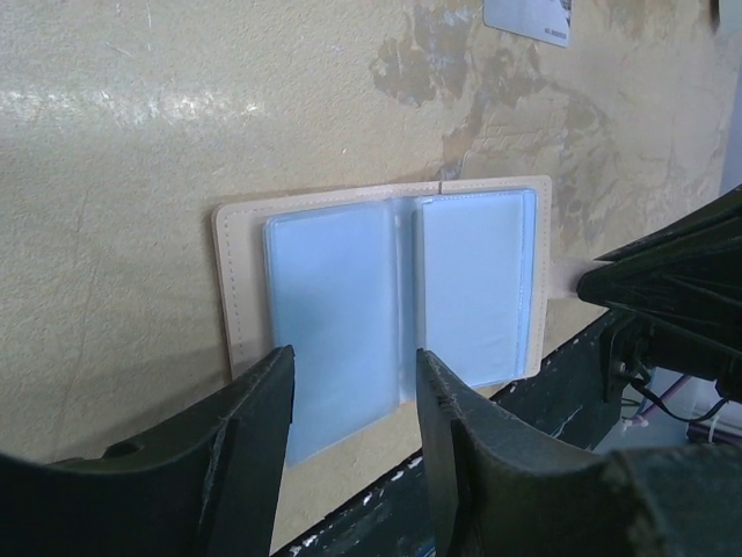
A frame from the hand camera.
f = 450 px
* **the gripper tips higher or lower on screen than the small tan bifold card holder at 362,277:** lower
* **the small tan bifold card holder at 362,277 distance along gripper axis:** 40 millimeters
